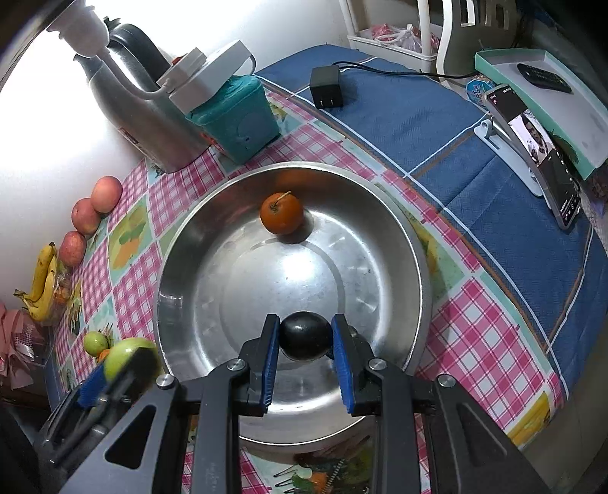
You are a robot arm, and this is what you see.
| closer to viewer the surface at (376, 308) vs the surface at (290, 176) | surface at (376, 308) |
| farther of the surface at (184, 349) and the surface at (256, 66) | surface at (256, 66) |
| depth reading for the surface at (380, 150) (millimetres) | 213 |
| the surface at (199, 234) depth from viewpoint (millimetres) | 217 |
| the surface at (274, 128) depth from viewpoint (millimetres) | 246 |
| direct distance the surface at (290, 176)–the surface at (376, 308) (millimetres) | 132 |
